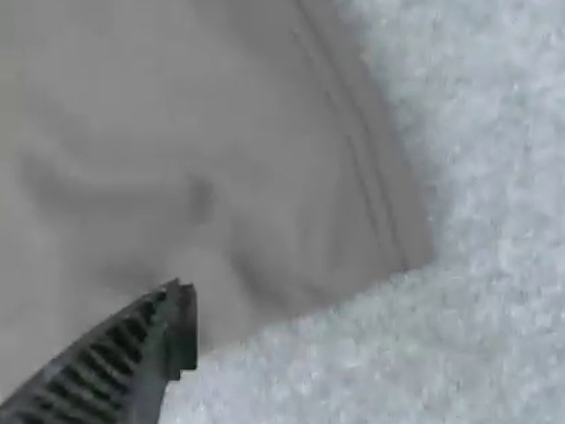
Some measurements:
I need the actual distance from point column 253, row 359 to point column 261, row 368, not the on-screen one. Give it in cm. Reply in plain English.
Straight-line distance, point column 253, row 359 to point column 261, row 368: 0.5 centimeters.
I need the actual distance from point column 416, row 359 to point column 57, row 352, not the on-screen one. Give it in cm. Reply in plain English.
Straight-line distance, point column 416, row 359 to point column 57, row 352: 13.5 centimeters.
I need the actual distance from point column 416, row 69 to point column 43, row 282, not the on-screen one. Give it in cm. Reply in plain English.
Straight-line distance, point column 416, row 69 to point column 43, row 282: 15.3 centimeters.
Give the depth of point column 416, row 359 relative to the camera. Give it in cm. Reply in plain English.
The picture puts point column 416, row 359 at a depth of 24.5 centimeters.
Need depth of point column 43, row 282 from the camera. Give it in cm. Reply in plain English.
Point column 43, row 282 is at a depth of 22.4 centimeters.
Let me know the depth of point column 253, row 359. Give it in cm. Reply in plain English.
Along the camera's viewing axis, point column 253, row 359 is 23.8 centimeters out.
